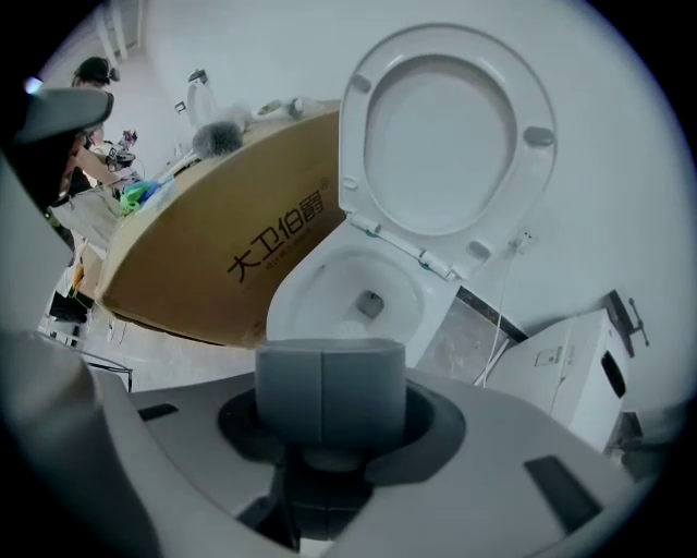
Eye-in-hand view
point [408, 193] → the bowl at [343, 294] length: 345 mm
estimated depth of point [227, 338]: 457 mm
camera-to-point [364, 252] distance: 446 mm
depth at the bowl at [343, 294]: 523 mm
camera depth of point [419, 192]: 268 mm
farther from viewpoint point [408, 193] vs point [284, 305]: point [284, 305]
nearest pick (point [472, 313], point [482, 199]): point [482, 199]
